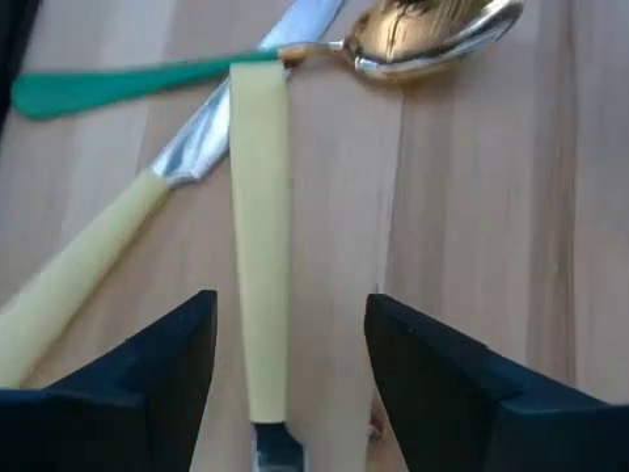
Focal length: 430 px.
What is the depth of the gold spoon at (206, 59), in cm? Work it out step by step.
Actual size ≈ 16.6 cm
Opposite edges: (18, 79), (508, 29)
Apparent size = sqrt((508 - 18)^2 + (79 - 29)^2) = 493 px
Distance from the camera = focal length * actual size / apparent size = 430 * 16.6 / 493 = 14.5 cm
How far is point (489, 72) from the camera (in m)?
0.14
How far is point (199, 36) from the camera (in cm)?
15.3
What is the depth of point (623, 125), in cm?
13.7
